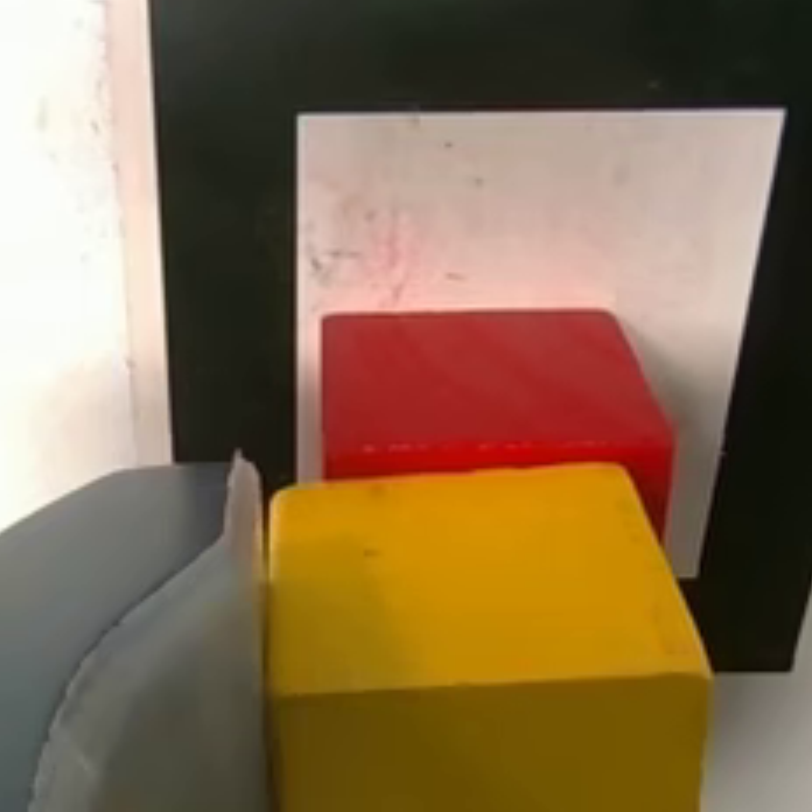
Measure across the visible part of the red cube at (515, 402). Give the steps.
Actual size ≈ 4.4 cm
Edge pixels: (319, 368), (674, 431)
Size in pixels = √((674 - 319)² + (431 - 368)²) = 361 px
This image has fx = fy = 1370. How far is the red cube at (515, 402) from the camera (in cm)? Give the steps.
Depth = focal length × actual size / size in pixels = 1370 × 4.4 / 361 = 16.7 cm
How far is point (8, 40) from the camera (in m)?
0.168
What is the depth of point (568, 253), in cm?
18.1
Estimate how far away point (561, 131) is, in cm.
17.2
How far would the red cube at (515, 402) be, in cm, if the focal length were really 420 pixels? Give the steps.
Depth = focal length × actual size / size in pixels = 420 × 4.4 / 361 = 5.1 cm
